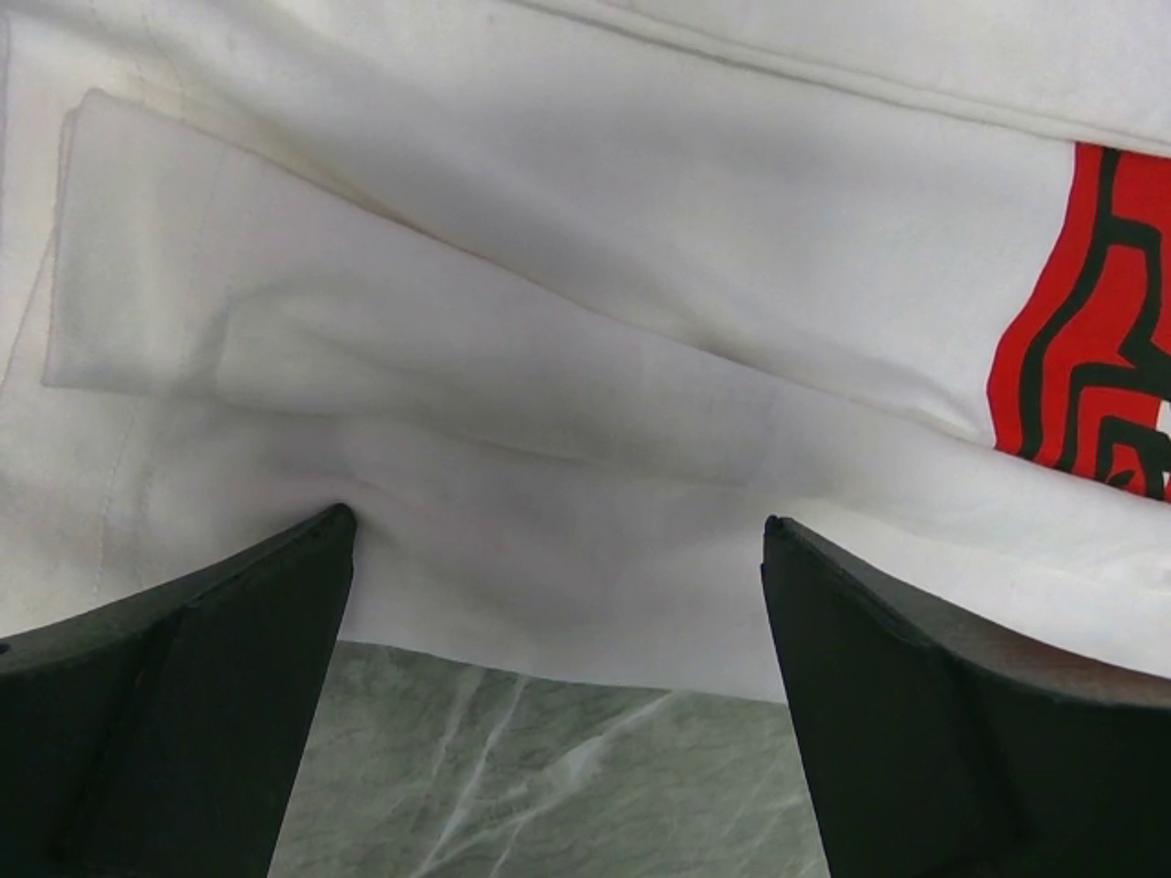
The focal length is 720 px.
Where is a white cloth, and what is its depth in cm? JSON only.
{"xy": [778, 273], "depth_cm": 16.2}
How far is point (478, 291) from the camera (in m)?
0.14
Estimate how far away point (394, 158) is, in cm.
13.2
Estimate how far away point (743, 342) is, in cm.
16.6
